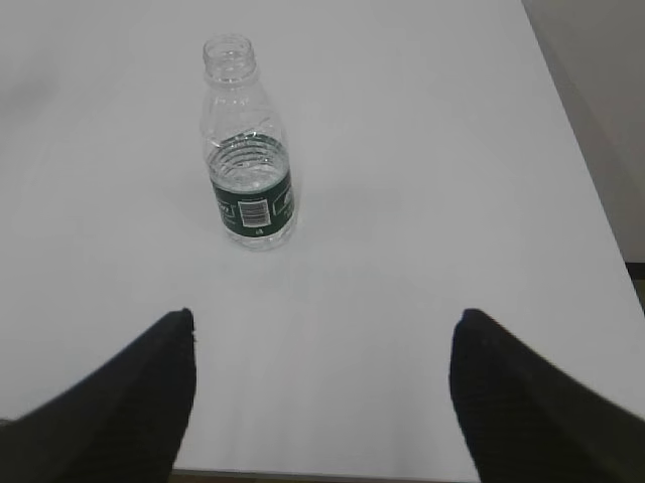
Straight-line distance, point x=487, y=307 to point x=242, y=224, in inches? No need to be exact. Don't use digits.
Eight inches
Straight-line distance, point x=84, y=147 to point x=147, y=221, in inches? No need to be exact. Don't use digits.
Five inches
Straight-line distance, point x=617, y=304 to point x=93, y=276, in inches? No need to be exact. Don't use digits.
Sixteen inches
Depth of point x=487, y=307 from the viewer, in inches? No need to be exact. Don't use digits.
Fifteen inches
How far is point x=288, y=115 from me, looking through this camera, in inches? No need to be exact. Don't use digits.
Twenty inches
From this vantage point, how far off is point x=617, y=304, in inches? No need to be exact. Don't use digits.
Fifteen inches
From this vantage point, how far off is point x=84, y=147, in inches? No need to be exact. Don't use digits.
Nineteen inches
depth from camera for point x=242, y=224
In inches, please. No need to be exact. Don't use digits.
Fifteen inches
